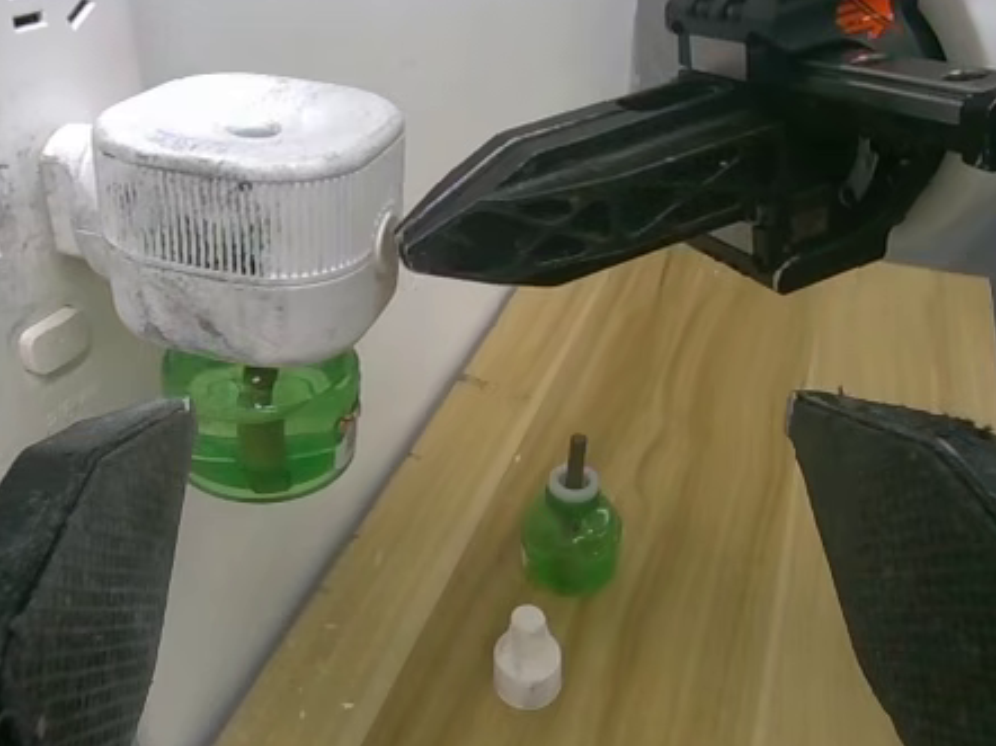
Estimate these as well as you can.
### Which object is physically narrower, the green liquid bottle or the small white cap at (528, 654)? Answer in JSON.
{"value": "small white cap"}

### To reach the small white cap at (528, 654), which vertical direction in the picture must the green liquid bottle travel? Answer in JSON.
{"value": "down"}

